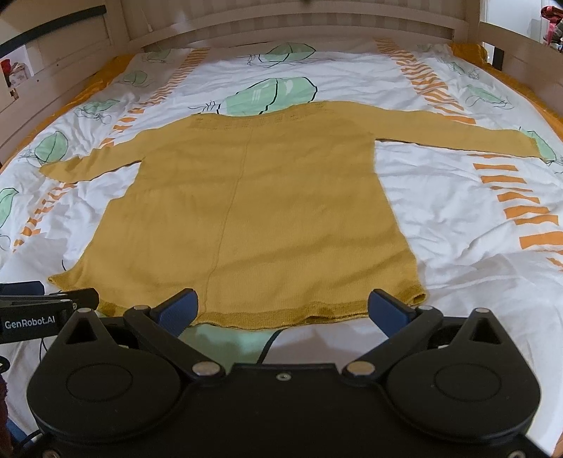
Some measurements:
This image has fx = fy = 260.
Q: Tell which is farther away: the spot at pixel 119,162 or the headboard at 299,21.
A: The farther one is the headboard at 299,21.
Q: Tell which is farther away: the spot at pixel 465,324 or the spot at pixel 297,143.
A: The farther one is the spot at pixel 297,143.
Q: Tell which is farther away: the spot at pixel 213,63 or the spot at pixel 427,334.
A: The farther one is the spot at pixel 213,63.
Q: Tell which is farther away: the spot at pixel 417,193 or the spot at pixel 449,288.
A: The farther one is the spot at pixel 417,193.
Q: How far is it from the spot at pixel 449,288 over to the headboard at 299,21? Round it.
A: Close to 132 cm.
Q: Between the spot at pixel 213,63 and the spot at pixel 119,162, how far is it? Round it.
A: I'd say 67 cm.
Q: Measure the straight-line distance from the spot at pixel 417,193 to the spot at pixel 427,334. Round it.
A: Estimated: 26 cm.
